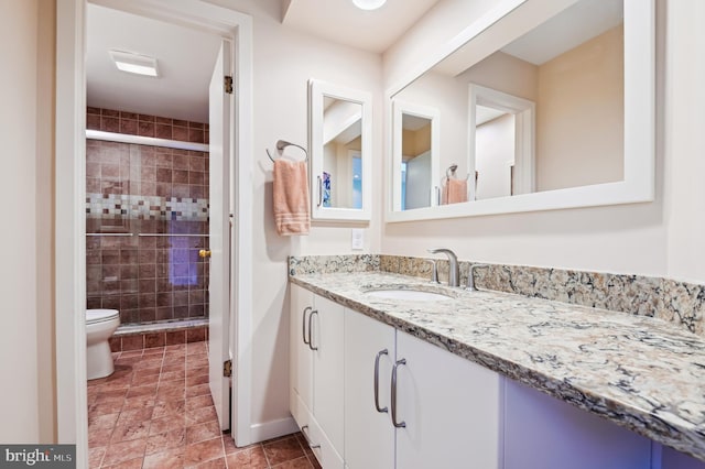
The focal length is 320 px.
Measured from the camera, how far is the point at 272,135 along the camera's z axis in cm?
166

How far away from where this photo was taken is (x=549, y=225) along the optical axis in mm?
1062

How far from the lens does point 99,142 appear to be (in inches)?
124

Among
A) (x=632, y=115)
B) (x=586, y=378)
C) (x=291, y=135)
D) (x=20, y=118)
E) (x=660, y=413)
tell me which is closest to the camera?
(x=660, y=413)

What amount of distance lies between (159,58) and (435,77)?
203cm

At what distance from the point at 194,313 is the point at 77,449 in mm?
2447

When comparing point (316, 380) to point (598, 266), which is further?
point (316, 380)

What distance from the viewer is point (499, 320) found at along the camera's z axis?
2.58 feet

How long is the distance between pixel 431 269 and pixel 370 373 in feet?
2.40

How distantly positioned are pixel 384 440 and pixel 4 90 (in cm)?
141

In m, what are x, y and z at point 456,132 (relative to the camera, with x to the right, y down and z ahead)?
(0.47, -0.46, 1.47)

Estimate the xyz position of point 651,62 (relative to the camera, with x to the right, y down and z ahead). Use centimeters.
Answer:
(74, -43, 81)

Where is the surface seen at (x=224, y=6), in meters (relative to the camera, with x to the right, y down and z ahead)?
(-0.62, -1.10, 1.56)

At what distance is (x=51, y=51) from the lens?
1174 mm

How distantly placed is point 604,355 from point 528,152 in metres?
0.79

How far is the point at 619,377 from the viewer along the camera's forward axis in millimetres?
467

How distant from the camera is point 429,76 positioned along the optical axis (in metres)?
1.60

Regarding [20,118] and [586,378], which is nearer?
[586,378]

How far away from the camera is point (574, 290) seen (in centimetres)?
97

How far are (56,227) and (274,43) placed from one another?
1.27m

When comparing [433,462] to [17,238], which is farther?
[17,238]

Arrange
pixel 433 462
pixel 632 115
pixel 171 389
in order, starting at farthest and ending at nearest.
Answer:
pixel 171 389
pixel 632 115
pixel 433 462

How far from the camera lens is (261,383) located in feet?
5.34
